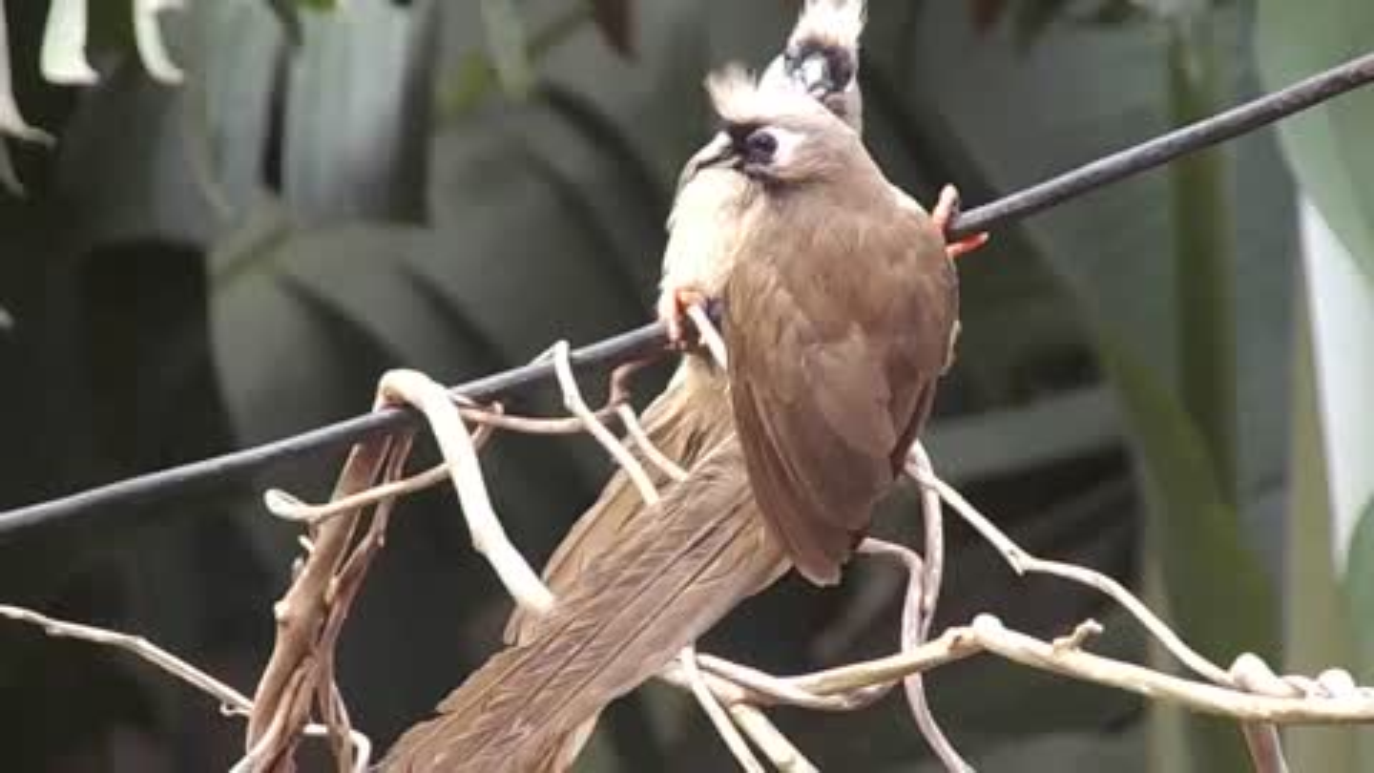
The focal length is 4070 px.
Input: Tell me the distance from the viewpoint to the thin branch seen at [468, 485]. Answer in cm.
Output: around 101.1 cm
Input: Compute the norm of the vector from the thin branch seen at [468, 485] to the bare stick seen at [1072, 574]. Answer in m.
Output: around 0.152 m
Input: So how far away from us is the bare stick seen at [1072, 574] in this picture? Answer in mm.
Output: around 1013 mm
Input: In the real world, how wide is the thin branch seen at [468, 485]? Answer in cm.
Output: around 0.7 cm
